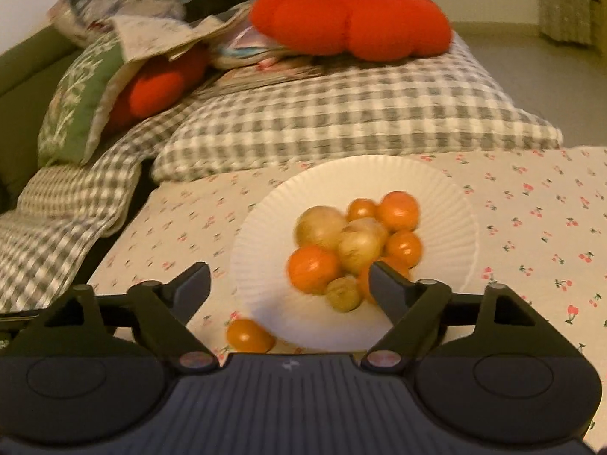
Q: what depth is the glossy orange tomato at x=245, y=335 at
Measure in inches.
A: about 9.0 in
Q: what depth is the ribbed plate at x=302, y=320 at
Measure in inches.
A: about 8.6 in
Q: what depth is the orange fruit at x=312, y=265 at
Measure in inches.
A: about 9.1 in
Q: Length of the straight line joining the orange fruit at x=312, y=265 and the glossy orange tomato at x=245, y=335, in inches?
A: about 3.0 in
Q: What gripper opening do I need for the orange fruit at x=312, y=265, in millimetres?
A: about 38 mm
